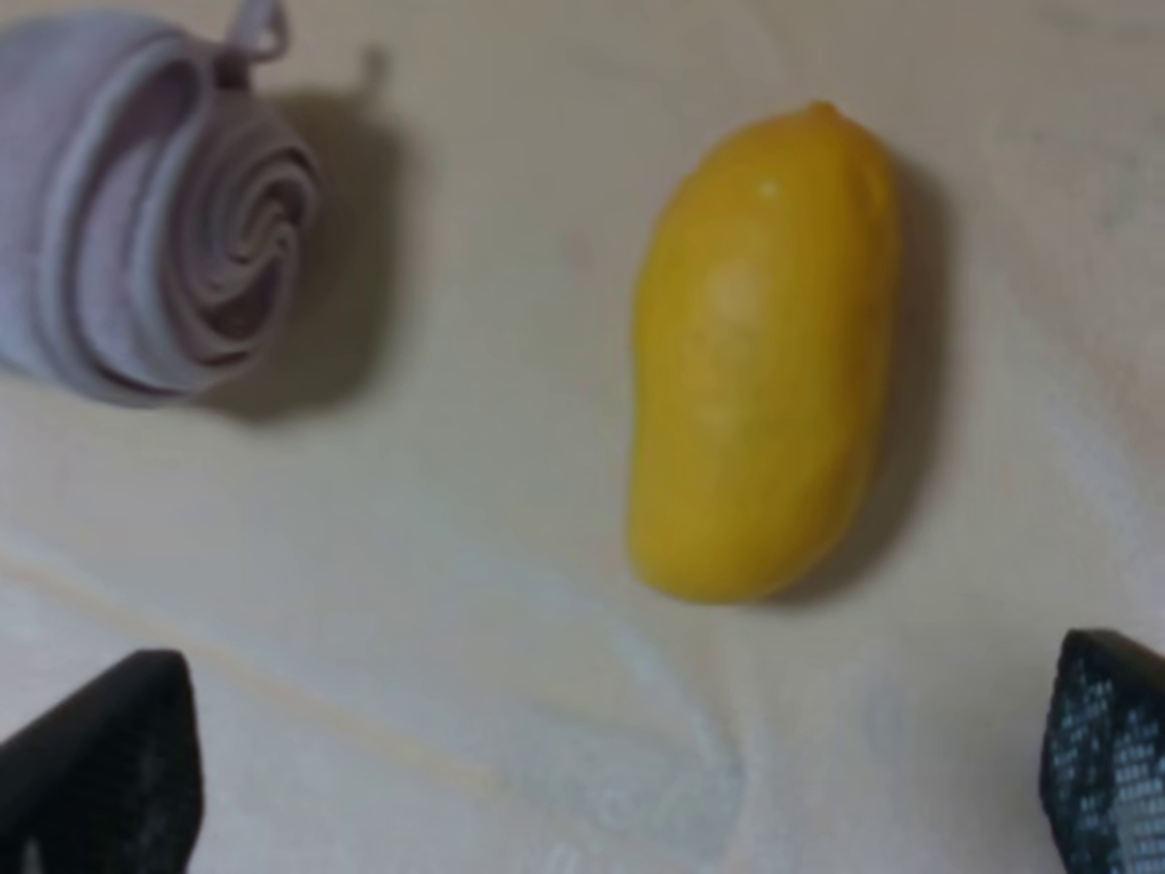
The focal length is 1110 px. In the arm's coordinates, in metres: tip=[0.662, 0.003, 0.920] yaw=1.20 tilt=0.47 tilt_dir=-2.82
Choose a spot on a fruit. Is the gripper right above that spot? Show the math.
Fruit: at (767, 295)
Where the gripper would land: (762, 546)
Error right in the image ≈ 0.002 m
Error up in the image ≈ 0.056 m
Image right, in the arm's axes = (cos(yaw), sin(yaw)) = (cos(1.20), sin(1.20)) = (0.362, 0.932)
Image up, in the arm's axes = (-sin(yaw), cos(yaw)) = (-0.932, 0.362)
Move = error right × image right + error up × image up = 0.002 × (0.362, 0.932) + 0.056 × (-0.932, 0.362) = (-0.051, 0.022) m
Target = tip + move = (0.662, 0.003) + (-0.051, 0.022) = (0.611, 0.025) m
Length of the move = √((-0.051)² + 0.022²) = 0.056 m
Lined up (within 0.02 m)? 0.056 ≥ 0.02, so no
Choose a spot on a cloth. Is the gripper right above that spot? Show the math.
Cloth: at (159, 190)
Where the gripper would land: (762, 546)
Error right in the image ≈ -0.134 m
Error up in the image ≈ 0.080 m
Image right, in the arm's axes = (cos(yaw), sin(yaw)) = (cos(1.20), sin(1.20)) = (0.362, 0.932)
Image up, in the arm's axes = (-sin(yaw), cos(yaw)) = (-0.932, 0.362)
Move = error right × image right + error up × image up = -0.134 × (0.362, 0.932) + 0.080 × (-0.932, 0.362) = (-0.123, -0.096) m
Target = tip + move = (0.662, 0.003) + (-0.123, -0.096) = (0.539, -0.093) m
Length of the move = √((-0.123)² + (-0.096)²) = 0.156 m
Lined up (within 0.02 m)? 0.156 ≥ 0.02, so no
